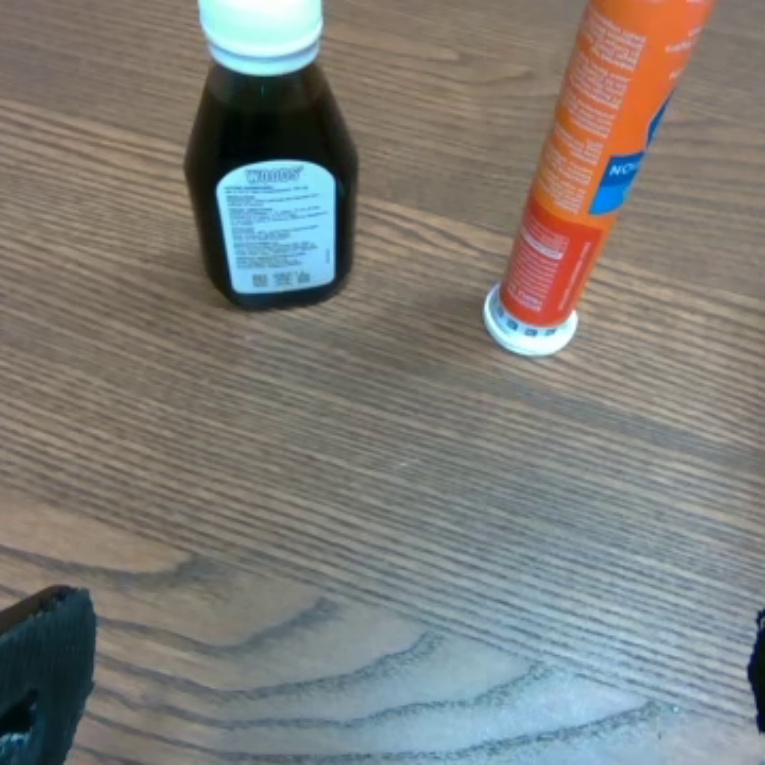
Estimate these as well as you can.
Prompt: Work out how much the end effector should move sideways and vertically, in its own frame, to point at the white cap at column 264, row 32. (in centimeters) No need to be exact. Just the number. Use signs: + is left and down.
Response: [+4, -8]

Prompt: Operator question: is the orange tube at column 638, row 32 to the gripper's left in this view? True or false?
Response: false

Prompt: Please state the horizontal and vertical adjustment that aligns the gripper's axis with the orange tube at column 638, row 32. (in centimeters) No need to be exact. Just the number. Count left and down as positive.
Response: [-5, -8]

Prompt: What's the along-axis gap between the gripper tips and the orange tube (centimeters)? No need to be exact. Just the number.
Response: 10

